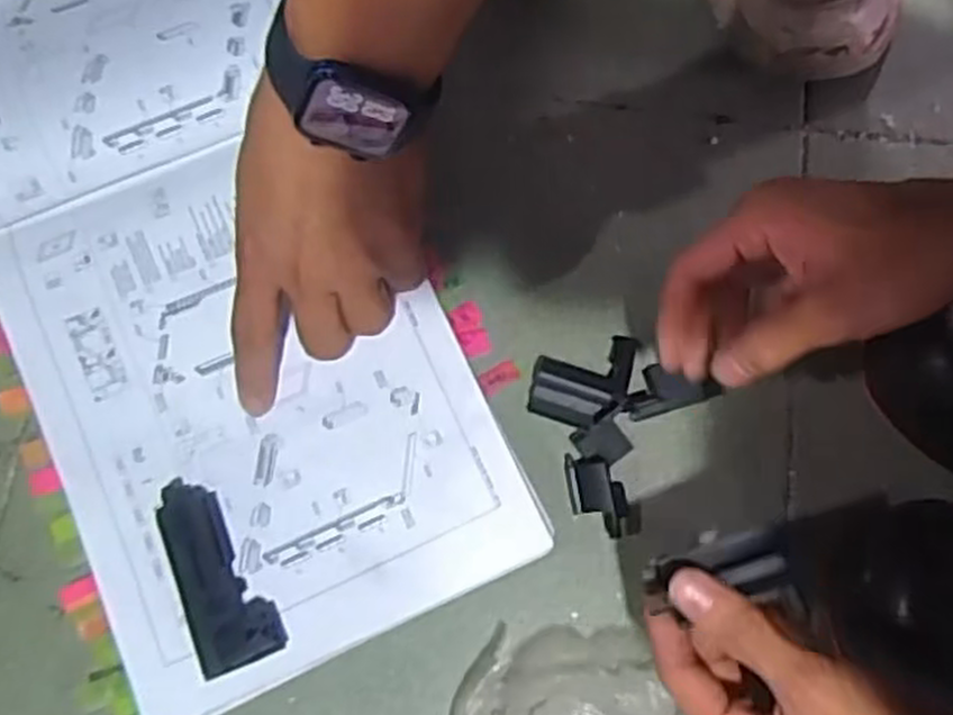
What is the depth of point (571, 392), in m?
0.461
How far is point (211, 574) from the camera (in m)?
0.418
